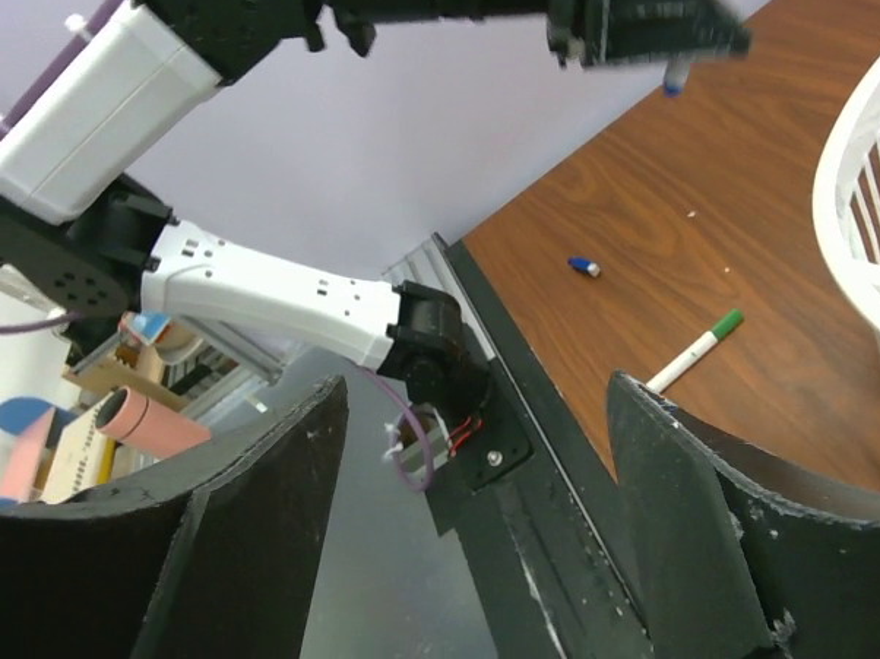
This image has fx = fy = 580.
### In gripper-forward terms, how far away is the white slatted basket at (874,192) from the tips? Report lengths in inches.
9.1

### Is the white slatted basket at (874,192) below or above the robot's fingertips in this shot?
Above.

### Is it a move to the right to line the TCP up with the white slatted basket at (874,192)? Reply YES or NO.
YES.

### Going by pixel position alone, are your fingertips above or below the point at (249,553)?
Above.

